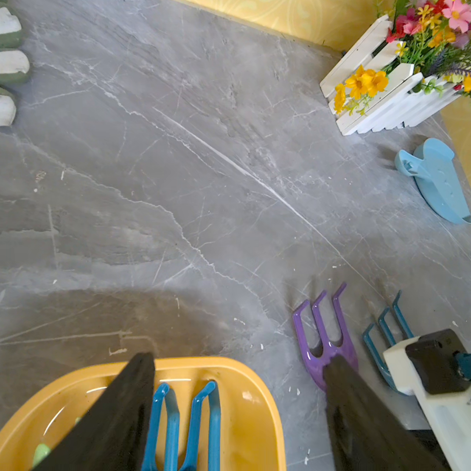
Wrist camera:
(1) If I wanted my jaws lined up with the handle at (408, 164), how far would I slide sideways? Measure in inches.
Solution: 10.2 inches right, roughly.
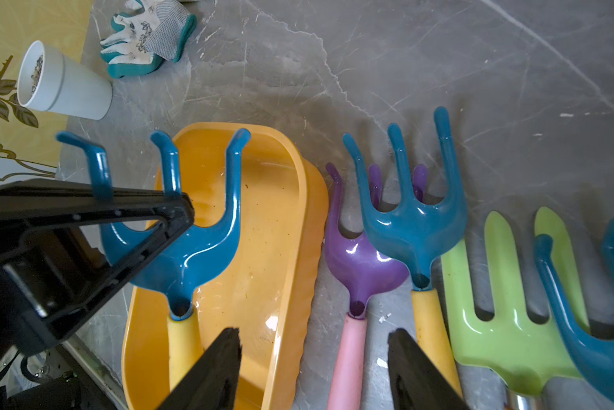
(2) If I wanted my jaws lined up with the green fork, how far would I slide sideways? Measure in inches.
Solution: 4.8 inches right, roughly.
